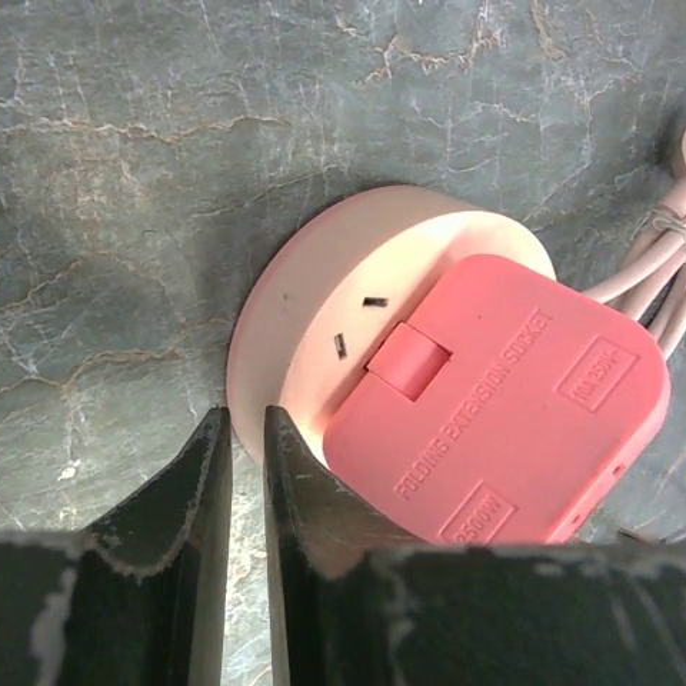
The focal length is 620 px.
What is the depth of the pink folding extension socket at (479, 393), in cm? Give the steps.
Real size ≈ 5.5 cm
Edges: (398, 326), (603, 494)
Size in pixels = √((603 − 398)² + (494 − 326)²) = 265 px
Depth = focal length × real size / size in pixels = 620 × 5.5 / 265 = 12.9 cm
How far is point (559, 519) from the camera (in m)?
0.12
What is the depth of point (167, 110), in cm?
13.5
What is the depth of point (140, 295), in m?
0.15
